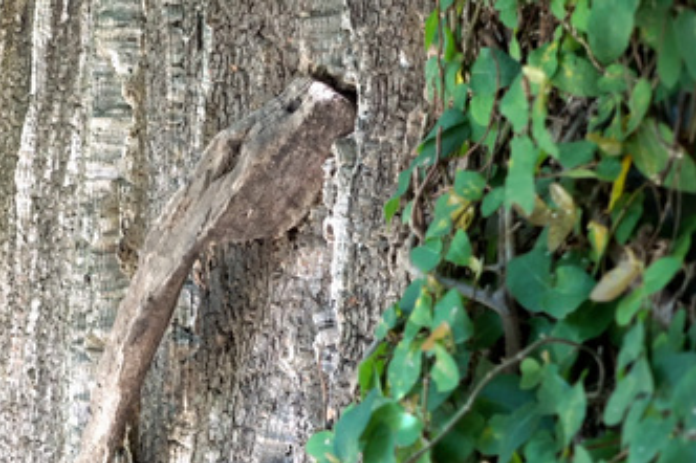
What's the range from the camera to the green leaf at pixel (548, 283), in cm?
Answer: 124 cm.
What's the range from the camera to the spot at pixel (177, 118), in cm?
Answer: 178 cm.
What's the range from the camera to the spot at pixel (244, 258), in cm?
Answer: 168 cm.
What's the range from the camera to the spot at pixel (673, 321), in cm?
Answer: 113 cm.
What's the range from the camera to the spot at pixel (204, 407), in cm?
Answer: 172 cm.
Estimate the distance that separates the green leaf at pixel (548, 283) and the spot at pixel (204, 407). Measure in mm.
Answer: 539 mm.
